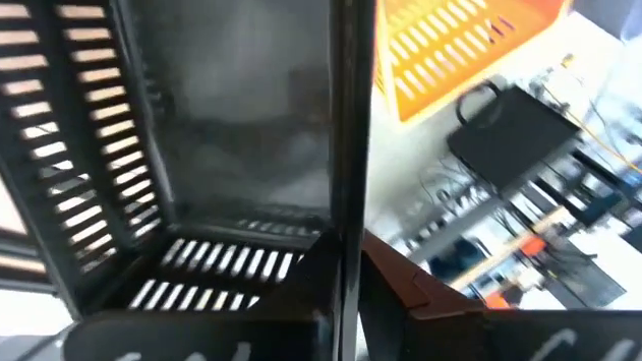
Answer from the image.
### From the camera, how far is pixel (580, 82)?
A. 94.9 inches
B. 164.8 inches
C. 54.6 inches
A

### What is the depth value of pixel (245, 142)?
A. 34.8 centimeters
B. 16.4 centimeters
B

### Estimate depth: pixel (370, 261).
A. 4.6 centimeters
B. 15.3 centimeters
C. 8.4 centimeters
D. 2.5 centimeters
C

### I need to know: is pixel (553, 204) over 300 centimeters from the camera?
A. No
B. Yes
A

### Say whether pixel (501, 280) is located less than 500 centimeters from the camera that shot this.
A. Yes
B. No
A

